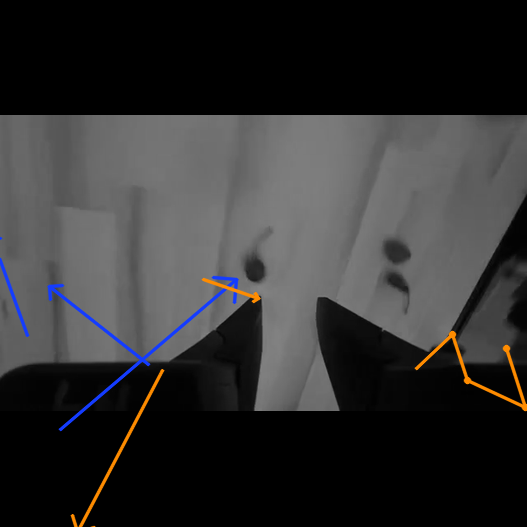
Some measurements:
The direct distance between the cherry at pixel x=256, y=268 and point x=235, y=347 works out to 19.2 cm.
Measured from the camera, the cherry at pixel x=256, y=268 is 25.6 cm away.
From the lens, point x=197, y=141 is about 21.5 cm away.
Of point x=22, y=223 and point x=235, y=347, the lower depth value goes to point x=235, y=347.
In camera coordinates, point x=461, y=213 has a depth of 29.8 cm.
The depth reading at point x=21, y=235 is 21.5 cm.
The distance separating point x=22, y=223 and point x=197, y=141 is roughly 15.5 cm.
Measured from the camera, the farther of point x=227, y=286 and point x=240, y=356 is point x=227, y=286.
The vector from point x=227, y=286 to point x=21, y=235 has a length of 17.6 cm.
